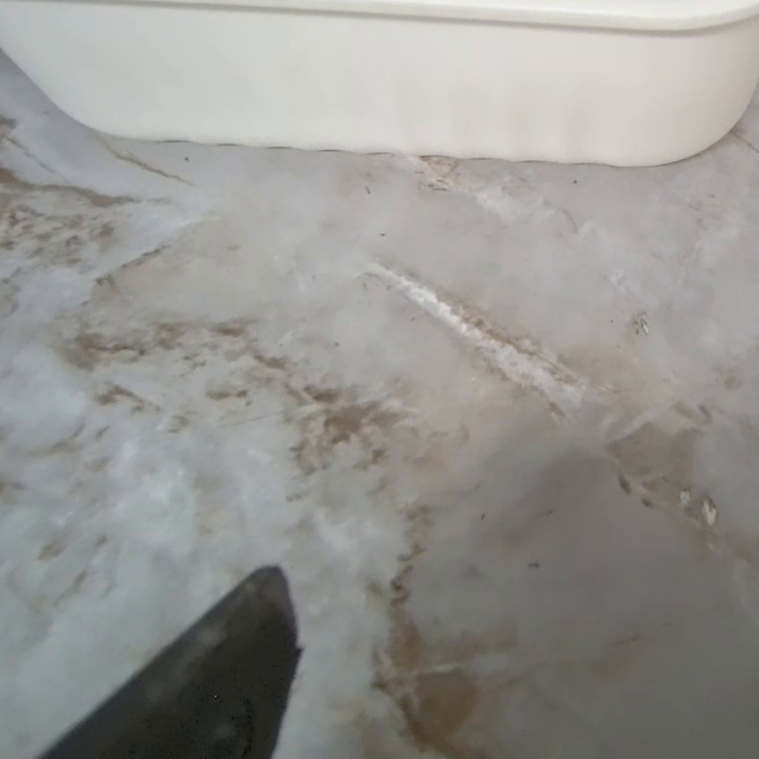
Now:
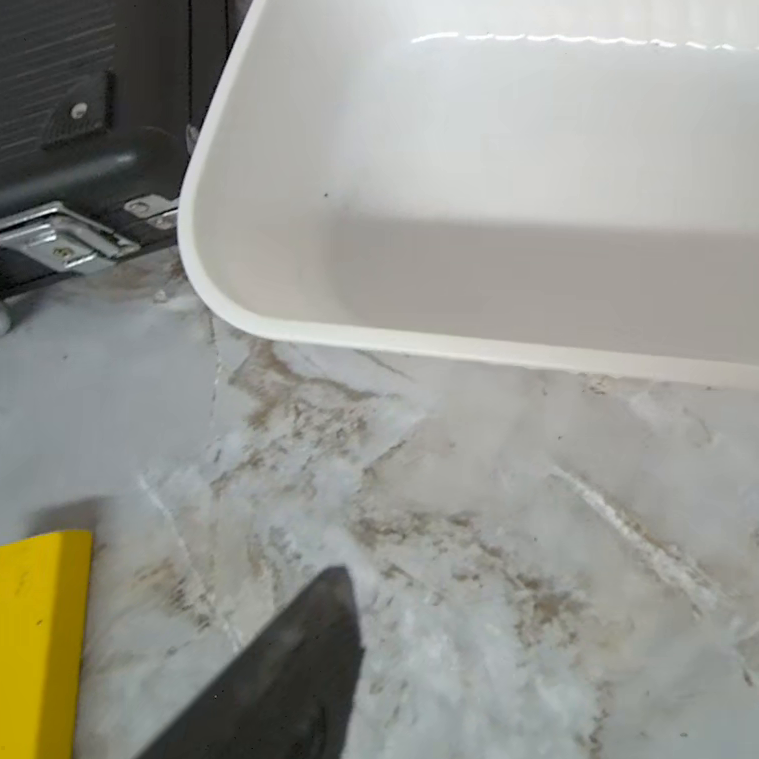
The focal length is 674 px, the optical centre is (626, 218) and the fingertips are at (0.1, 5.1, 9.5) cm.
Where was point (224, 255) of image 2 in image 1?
out of view
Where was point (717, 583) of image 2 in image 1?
[584, 378]
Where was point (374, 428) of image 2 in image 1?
[124, 234]
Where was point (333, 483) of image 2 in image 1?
[46, 296]
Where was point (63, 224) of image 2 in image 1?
out of view
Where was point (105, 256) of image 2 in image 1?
out of view
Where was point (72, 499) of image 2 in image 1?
out of view
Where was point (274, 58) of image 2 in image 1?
out of view
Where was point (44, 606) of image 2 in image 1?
out of view
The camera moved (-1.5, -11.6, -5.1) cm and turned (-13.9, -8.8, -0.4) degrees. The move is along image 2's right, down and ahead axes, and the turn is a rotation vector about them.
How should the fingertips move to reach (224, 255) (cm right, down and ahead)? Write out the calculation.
In image 1: out of view, so can't triangulate
Estimated depth ≈ 22.3 cm
Right of the camera = (x − centre x) × depth ÷ focal length = (224 − 626) × 22.3 ÷ 674 = -13.3 cm
Down from the camera = (y − centre y) × depth ÷ focal length = (255 − 218) × 22.3 ÷ 674 = 1.2 cm
Offset = (right, down, depth) − fingertips = (-13.3, 1.2, 22.3) − (0.1, 5.1, 9.5) = (-13.4, -3.9, 12.8) cm
Is that point where the fingertips would close? no
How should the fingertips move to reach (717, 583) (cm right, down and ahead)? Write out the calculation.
In image 1: (584, 378)
Lens distortion: small
Corrected for the turn = (584, 378) rotated by (13.9, 8.8, 0.4) degrees = (687, 212)
Disparity in y = 212 − 583 = -371 px
Pixels from centre = 212 − 218 = -6 px
Depth = (focal length × move down − pixels from centre × move ahead) ÷ disparity = (674 × (-11.6) − (-6) × (-5.1)) ÷ (-371) = (-7818.4 − 30.6) ÷ (-371) = -7849 ÷ (-371) = 21.2 cm
Right of the camera ≈ 2.9 cm
Down from the camera ≈ 10.7 cm
Offset = (right, down, depth) − fingertips = (2.9, 10.7, 21.2) − (0.1, 5.1, 9.5) = (2.8, 5.6, 11.7) cm
Is that point where the fingertips would close? no
